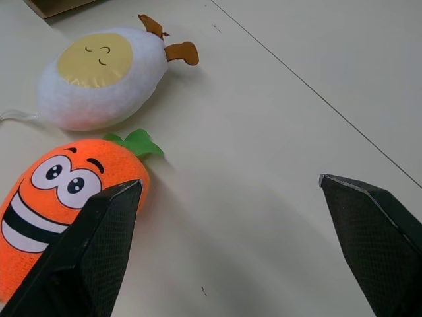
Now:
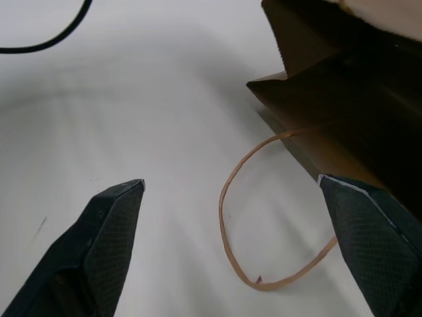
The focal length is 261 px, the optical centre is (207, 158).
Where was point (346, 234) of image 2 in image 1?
on the gripper
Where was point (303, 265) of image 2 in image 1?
out of view
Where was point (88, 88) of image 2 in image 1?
out of view
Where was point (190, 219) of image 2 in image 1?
out of view
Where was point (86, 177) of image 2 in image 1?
out of view
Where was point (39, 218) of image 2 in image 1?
out of view
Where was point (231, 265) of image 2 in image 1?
out of view
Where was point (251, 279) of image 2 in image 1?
out of view
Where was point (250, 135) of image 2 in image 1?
out of view
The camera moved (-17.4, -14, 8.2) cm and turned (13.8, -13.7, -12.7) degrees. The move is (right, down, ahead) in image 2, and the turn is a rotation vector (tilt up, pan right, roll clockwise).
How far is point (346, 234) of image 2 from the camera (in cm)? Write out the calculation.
Same point in image 1: it moves with the camera, so can't triangulate
Depth by eye ~ 8.3 cm
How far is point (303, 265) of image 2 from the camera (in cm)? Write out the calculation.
Same point in image 1: out of view, so can't triangulate
Depth by eye ~ 17.2 cm
